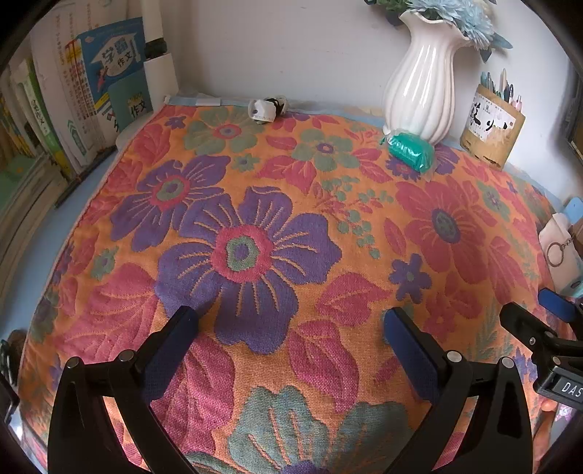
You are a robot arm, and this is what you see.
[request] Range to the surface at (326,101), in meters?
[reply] 0.30 m
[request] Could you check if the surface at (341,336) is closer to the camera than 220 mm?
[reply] Yes
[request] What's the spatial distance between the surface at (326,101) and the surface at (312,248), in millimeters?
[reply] 286 mm
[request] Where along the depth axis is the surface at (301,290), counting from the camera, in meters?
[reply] 0.12 m
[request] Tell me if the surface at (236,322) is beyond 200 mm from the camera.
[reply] No
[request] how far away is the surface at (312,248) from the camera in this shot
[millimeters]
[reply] 139 mm
